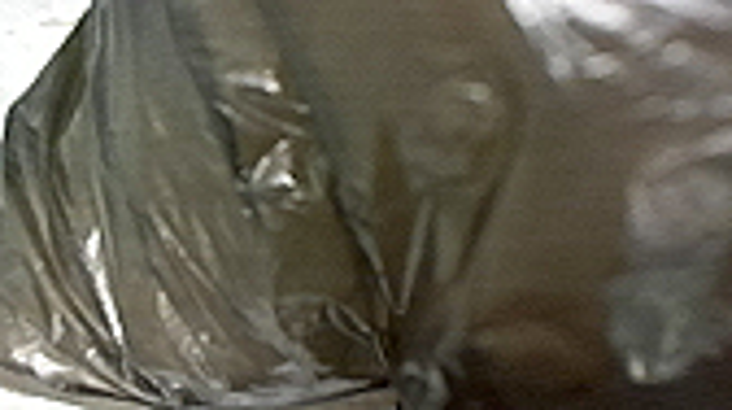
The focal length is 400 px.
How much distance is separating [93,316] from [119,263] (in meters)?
0.03

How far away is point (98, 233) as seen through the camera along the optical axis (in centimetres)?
14.8

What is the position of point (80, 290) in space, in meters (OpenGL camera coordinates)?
(-0.109, -0.033, -0.151)

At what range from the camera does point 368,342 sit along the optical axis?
0.462ft

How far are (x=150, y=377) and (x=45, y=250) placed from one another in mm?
65

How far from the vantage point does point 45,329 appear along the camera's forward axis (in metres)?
0.16

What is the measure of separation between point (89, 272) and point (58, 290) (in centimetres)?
1.8

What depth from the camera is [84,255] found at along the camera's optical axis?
5.90 inches

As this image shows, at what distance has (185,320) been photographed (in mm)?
142

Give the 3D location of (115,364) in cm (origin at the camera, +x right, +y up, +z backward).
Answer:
(-9.8, -6.2, -15.5)

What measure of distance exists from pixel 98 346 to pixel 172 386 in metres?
0.03

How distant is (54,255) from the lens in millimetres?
154

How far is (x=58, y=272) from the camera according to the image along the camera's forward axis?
0.15 meters

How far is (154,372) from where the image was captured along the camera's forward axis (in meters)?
0.15

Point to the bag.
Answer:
[163, 220]
